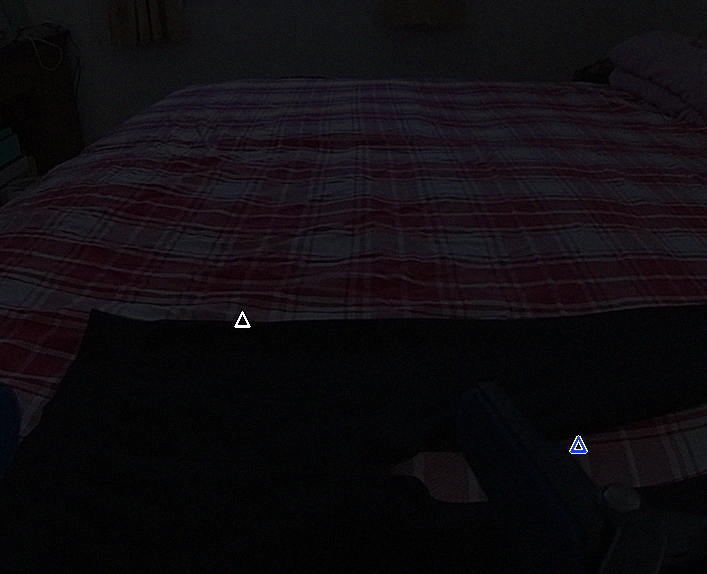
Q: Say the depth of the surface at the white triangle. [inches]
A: 19 inches
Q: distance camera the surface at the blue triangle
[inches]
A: 14 inches
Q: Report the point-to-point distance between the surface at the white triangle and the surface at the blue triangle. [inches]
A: 12 inches
